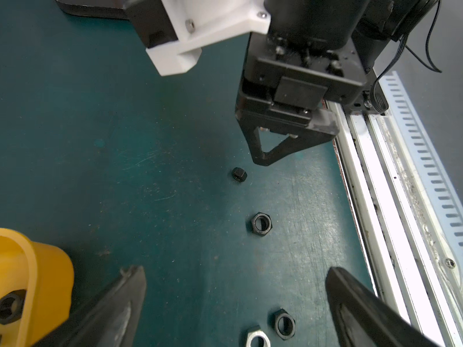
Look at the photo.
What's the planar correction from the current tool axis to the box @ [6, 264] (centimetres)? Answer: You'd move 25 cm left and 9 cm down.
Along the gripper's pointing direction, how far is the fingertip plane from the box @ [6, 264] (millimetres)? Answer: Around 81 mm to go.
